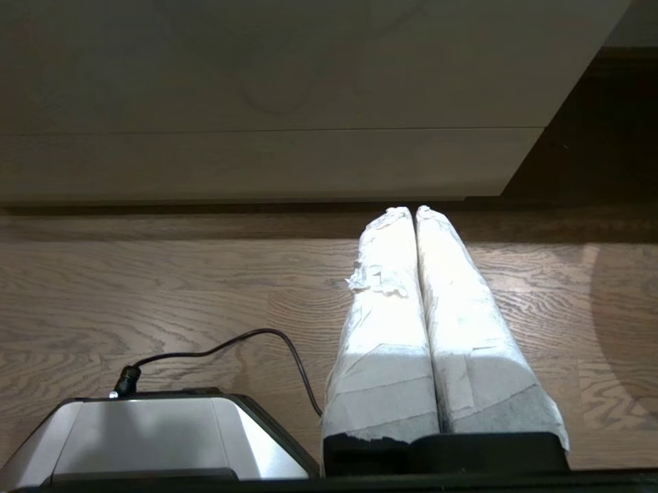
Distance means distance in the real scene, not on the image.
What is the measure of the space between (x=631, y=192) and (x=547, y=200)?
179mm

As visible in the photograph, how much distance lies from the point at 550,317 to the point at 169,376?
74.2 centimetres

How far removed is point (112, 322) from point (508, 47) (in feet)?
2.818

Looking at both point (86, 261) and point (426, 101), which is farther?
point (86, 261)

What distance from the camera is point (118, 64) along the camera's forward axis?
0.517m

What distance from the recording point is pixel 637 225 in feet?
2.778

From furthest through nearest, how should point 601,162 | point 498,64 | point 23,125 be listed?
point 601,162
point 23,125
point 498,64

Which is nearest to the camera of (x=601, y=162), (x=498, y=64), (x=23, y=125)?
(x=498, y=64)

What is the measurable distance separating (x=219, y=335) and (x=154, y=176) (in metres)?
0.323

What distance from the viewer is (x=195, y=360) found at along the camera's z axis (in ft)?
2.910

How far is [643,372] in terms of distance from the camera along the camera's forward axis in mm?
781

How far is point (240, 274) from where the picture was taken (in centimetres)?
92.4

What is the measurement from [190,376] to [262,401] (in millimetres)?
148

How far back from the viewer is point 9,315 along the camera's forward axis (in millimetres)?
963

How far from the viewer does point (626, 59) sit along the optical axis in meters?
0.926

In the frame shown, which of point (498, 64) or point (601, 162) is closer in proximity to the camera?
point (498, 64)

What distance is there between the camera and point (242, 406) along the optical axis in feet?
1.999

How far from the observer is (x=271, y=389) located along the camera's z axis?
0.853m

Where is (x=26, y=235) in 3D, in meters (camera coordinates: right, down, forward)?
(-0.632, -0.024, 1.010)

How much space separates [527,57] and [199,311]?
2.399 feet

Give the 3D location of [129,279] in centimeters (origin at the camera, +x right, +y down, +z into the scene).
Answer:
(-39.8, 6.6, 95.1)

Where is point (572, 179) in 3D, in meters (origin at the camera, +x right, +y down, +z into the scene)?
(0.515, -0.141, 0.886)
